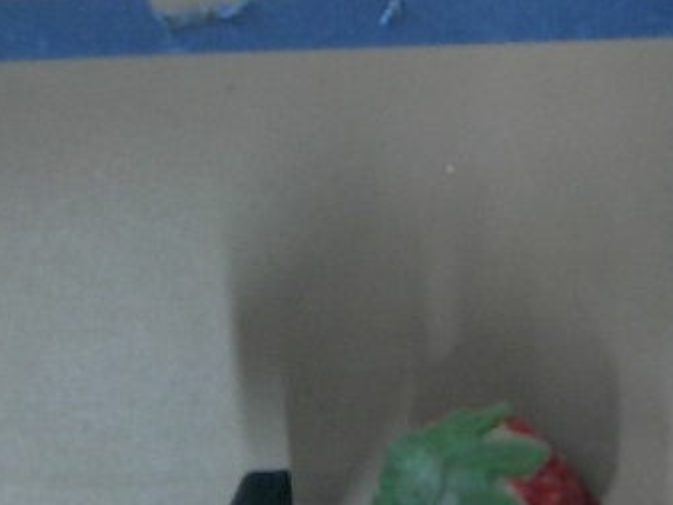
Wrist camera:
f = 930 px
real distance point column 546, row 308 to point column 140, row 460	0.072 m.
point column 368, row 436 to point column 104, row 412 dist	0.043 m.
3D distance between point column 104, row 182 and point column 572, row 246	0.076 m.
